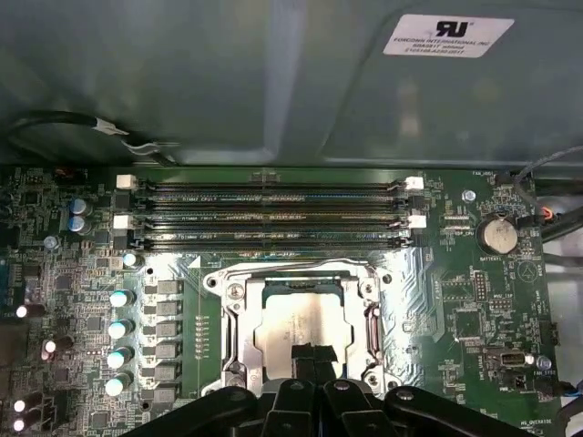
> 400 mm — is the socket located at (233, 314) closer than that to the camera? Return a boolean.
true
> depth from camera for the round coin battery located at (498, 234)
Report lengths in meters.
about 0.203 m
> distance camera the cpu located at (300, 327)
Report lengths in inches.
about 7.2 in
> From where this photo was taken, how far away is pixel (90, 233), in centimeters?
about 18.9 cm
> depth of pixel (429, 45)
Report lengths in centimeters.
about 10.2 cm
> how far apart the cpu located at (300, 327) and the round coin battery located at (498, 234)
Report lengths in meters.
about 0.124 m
